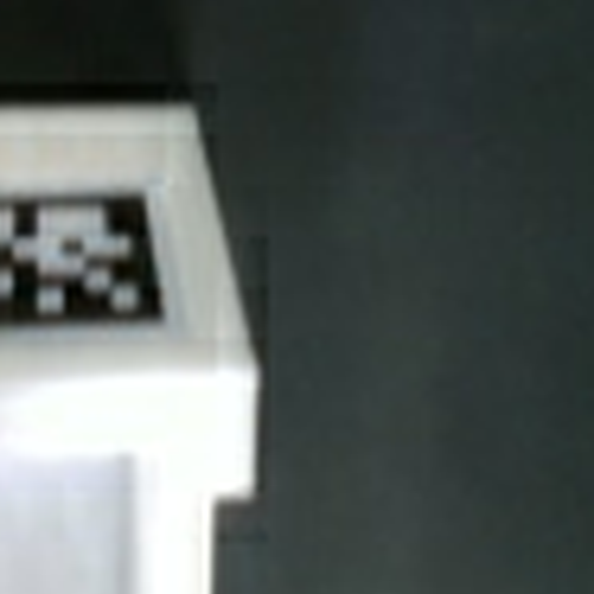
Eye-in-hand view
What's the depth of the tag @ (60, 265) in this frame? Measure in meters. A rough figure will do. About 0.10 m from the camera.
the depth at the black table @ (539, 162)? Measure in meters. A rough figure will do. 0.15 m or so.
What's the length of the vector from the spot at pixel (520, 220) to the spot at pixel (520, 424)? Measure in meters. A rough figure will do. About 0.02 m apart.
Who's closer to the camera, the spot at pixel (188, 335) or the spot at pixel (520, 220)? The spot at pixel (188, 335) is closest.
